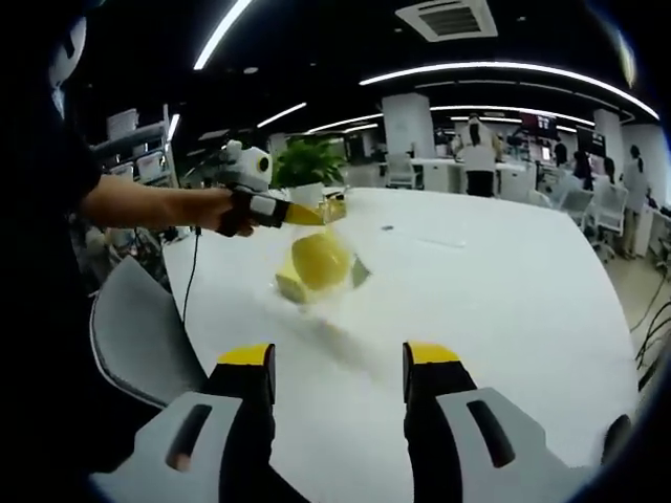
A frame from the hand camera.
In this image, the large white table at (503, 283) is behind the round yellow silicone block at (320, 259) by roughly 6.0 centimetres.
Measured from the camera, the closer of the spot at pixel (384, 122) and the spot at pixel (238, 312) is the spot at pixel (238, 312).
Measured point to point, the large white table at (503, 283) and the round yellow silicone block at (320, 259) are 34.5 centimetres apart.
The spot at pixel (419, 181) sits 313.4 centimetres from the camera.
